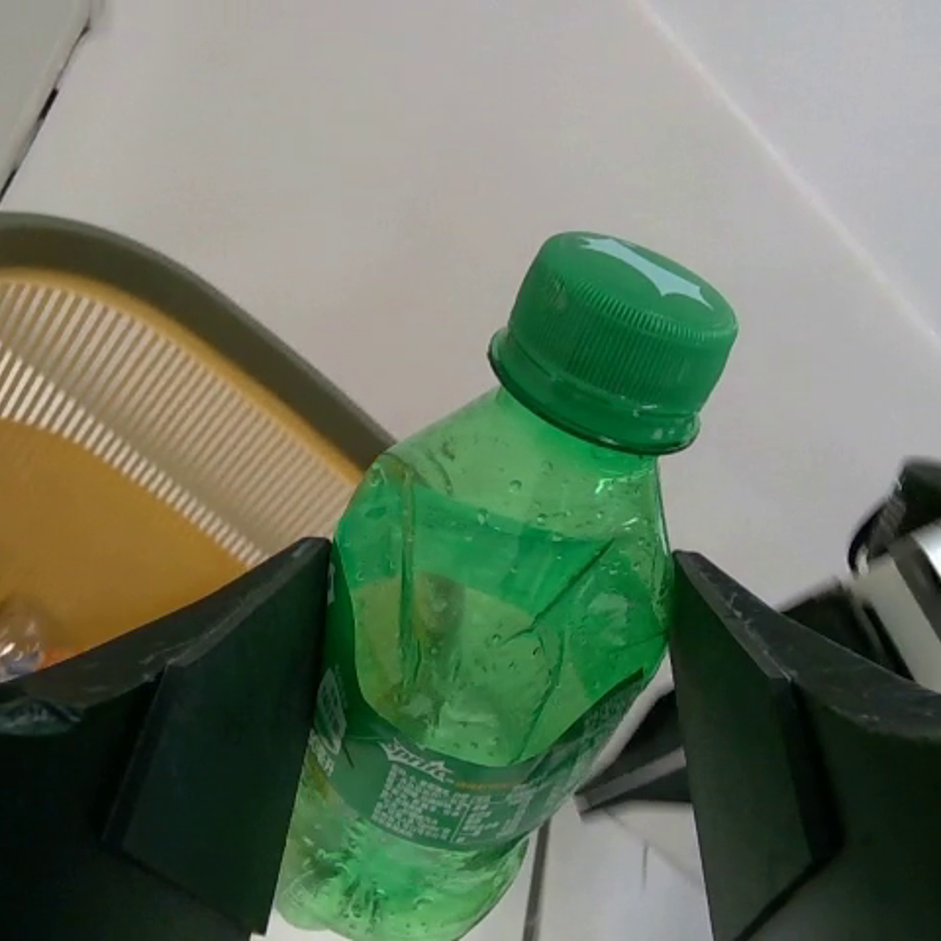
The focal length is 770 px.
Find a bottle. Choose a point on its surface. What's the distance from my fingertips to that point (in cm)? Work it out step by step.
Where the fingertips would meet: at (497, 564), depth ≈ 14.9 cm
Bottle: at (500, 577), depth ≈ 11.2 cm
Ahead = object depth − fingertip depth = 11.2 − 14.9 = -3.7 cm
Right of the fingertips ≈ 0.2 cm
Down from the fingertips ≈ -0.2 cm
Distance = √(ahead² + right² + down²) = √((-3.7)² + 0.2² + (-0.2)²) = 3.7 cm
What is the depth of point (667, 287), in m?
0.114
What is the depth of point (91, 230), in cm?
32.9
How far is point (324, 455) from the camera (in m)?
0.395
